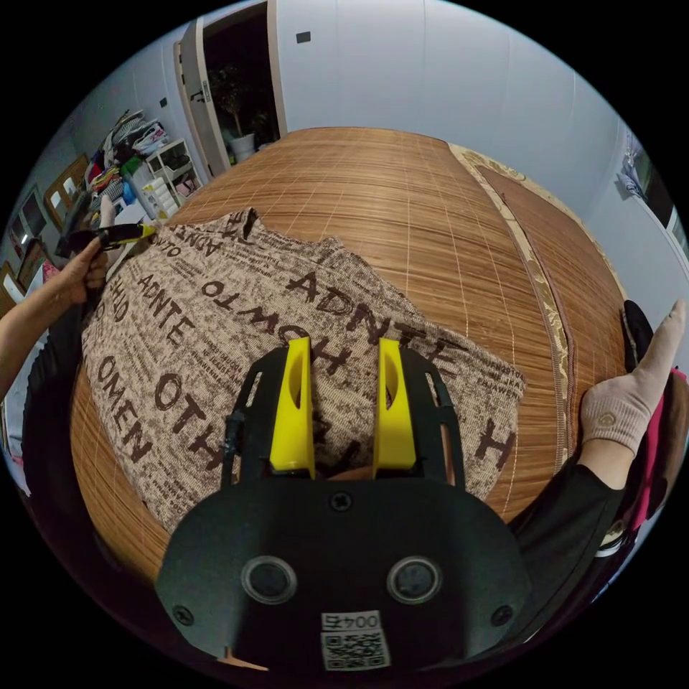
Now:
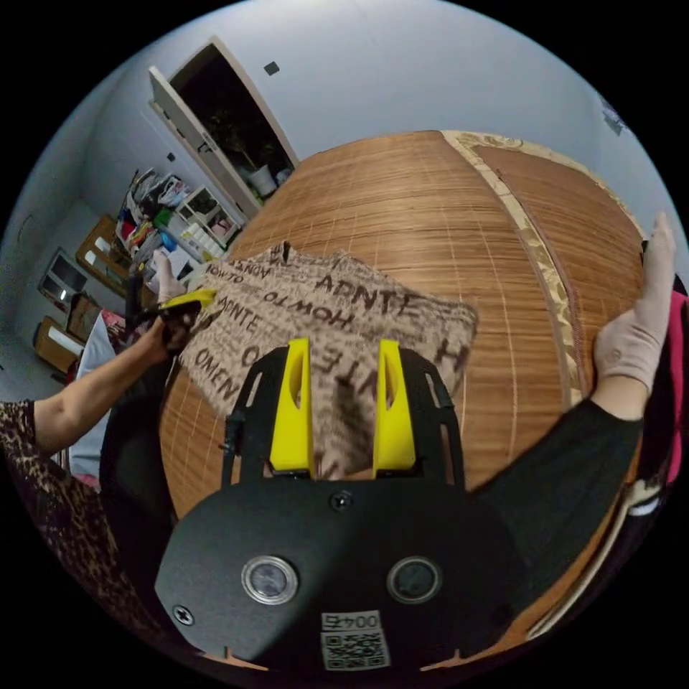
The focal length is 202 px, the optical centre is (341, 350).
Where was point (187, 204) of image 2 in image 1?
[160, 155]
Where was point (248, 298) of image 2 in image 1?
[179, 285]
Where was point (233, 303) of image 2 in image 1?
[158, 288]
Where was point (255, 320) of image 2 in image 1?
[182, 326]
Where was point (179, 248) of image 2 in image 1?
[137, 203]
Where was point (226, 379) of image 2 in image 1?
[135, 418]
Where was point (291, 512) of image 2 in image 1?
on the gripper
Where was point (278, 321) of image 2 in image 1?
[218, 336]
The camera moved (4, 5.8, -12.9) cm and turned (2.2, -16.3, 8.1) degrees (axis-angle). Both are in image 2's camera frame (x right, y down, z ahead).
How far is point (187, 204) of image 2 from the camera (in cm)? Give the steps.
Same point in image 1: (160, 155)
Lens distortion: too large to triangulate
Depth by eye ≈ 159.6 cm
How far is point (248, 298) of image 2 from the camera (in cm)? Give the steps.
Same point in image 1: (179, 285)
Lens distortion: too large to triangulate
Depth by eye ≈ 39.1 cm
